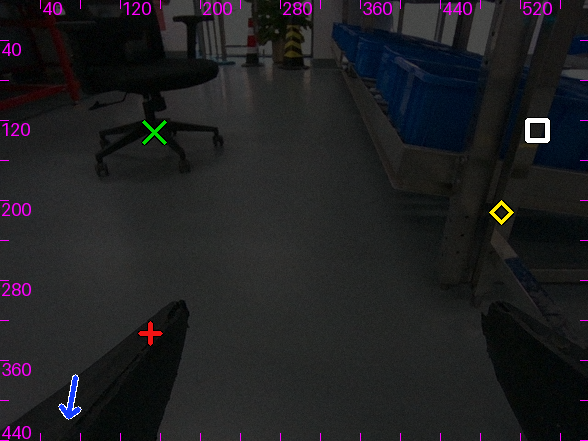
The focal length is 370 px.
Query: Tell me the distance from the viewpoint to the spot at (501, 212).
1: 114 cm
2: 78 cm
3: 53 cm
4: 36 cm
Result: 2
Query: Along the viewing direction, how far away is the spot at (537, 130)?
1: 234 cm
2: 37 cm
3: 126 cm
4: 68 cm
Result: 4
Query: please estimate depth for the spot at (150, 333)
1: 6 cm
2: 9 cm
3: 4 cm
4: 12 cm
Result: 2
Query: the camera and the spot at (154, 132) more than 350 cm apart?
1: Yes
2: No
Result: 2
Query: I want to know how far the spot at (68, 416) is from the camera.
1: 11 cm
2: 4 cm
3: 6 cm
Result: 3
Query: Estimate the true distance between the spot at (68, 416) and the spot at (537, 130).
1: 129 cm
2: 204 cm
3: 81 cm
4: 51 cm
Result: 3
